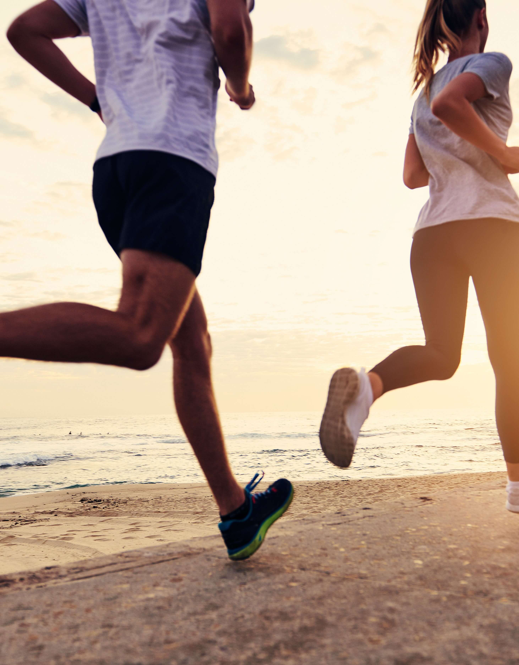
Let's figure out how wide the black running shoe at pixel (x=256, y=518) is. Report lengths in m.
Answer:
approximately 0.09 metres
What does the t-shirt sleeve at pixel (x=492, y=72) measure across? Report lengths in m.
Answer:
approximately 0.13 metres
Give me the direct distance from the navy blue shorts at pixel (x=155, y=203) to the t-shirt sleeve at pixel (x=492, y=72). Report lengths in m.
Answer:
approximately 1.13 metres
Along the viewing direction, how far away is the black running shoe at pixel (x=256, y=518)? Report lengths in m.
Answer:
approximately 1.91 metres
